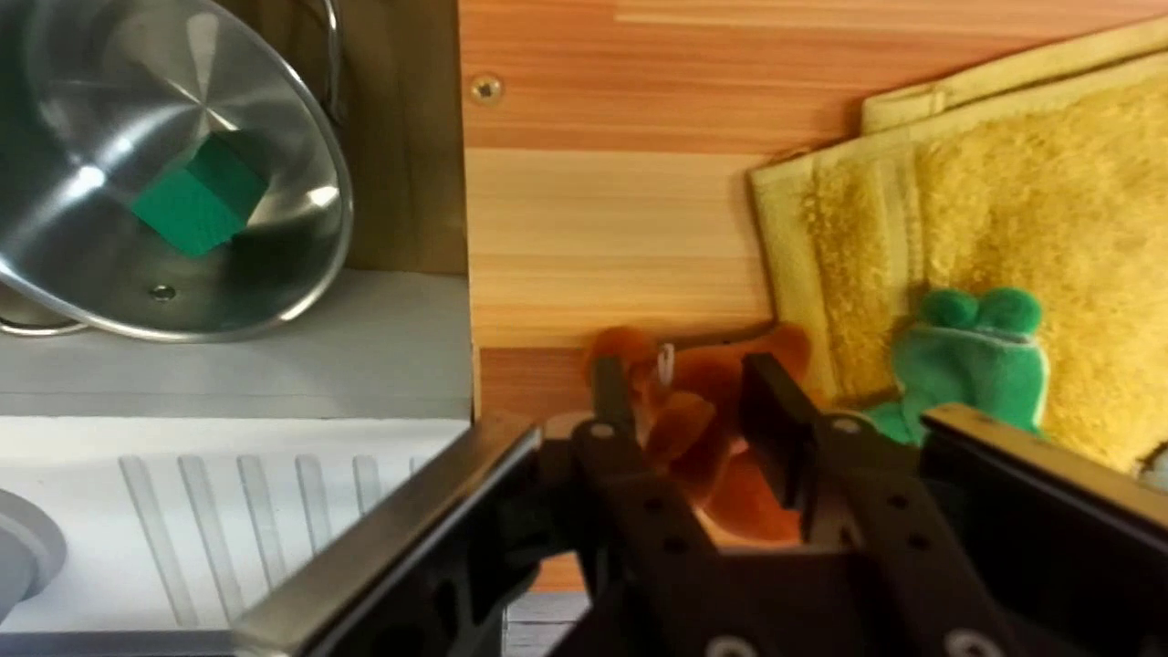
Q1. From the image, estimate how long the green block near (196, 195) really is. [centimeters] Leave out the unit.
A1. 4.0

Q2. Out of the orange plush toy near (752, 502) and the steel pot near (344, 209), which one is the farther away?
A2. steel pot

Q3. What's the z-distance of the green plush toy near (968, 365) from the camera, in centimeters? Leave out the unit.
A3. 16.8

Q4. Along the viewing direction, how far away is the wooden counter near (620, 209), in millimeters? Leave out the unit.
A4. 179

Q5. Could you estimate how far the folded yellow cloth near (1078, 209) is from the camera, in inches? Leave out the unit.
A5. 6.9

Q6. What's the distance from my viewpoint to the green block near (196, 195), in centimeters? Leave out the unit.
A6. 23.2

